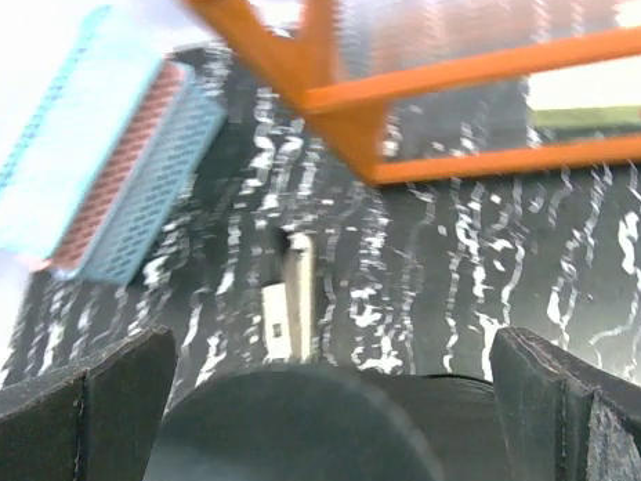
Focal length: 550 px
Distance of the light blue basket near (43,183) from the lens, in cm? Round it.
57 centimetres
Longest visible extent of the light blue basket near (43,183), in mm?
274 millimetres
